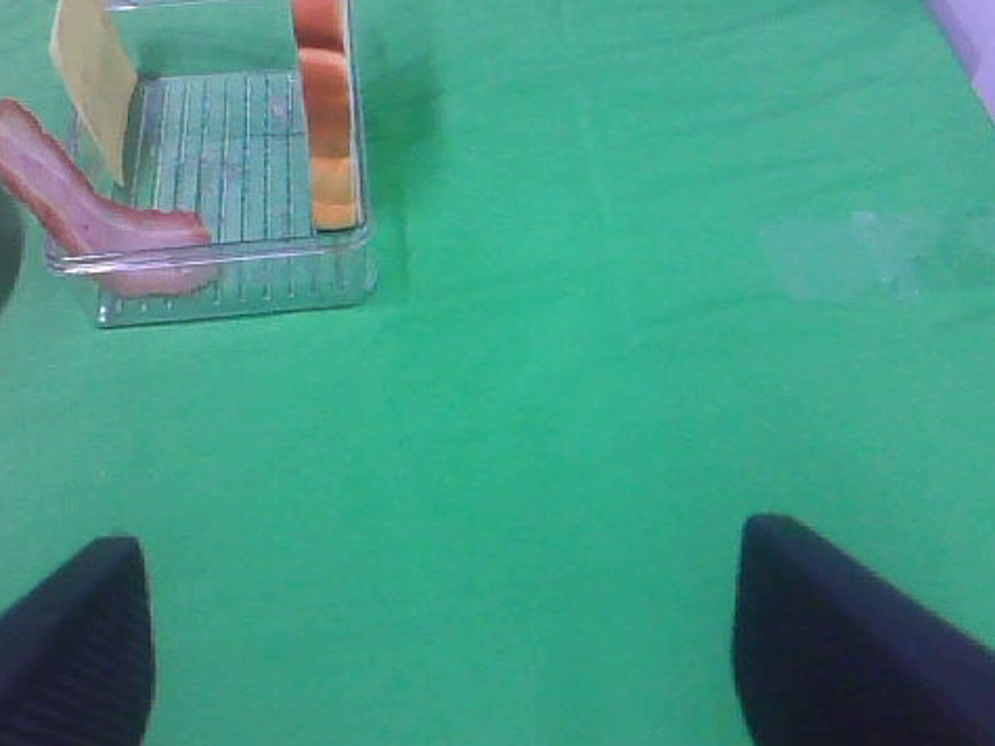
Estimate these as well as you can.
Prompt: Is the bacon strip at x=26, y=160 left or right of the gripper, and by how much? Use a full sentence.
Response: The horizontal offset in the image from the tool tip to the bacon strip at x=26, y=160 is 0.153 meters left.

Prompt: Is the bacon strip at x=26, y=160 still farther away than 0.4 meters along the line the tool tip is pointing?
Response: No

